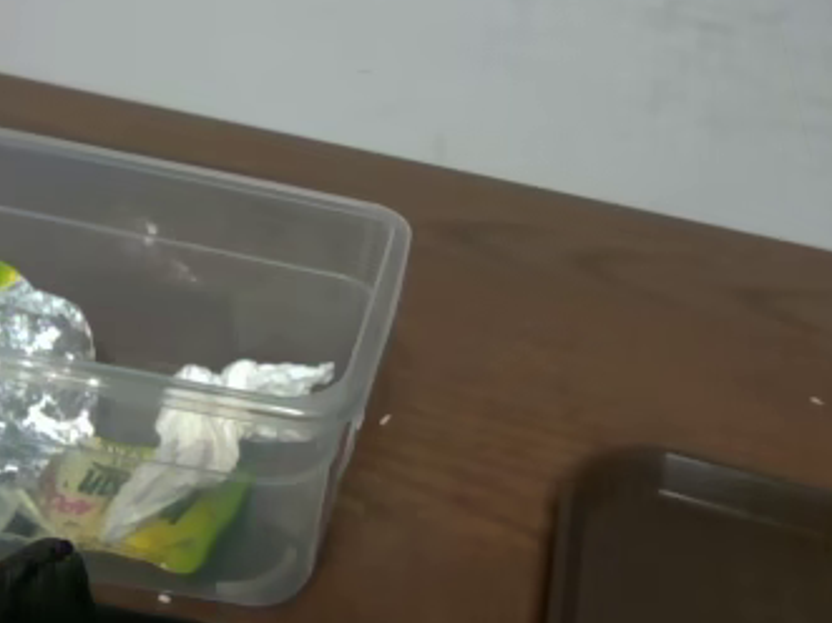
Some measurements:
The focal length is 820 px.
How far must you still advance to be level with the yellow-green wrapper seen at (157, 506) (cm)? -> 13.6 cm
The yellow-green wrapper seen at (157, 506), relative to the gripper: left side or right side? -> left
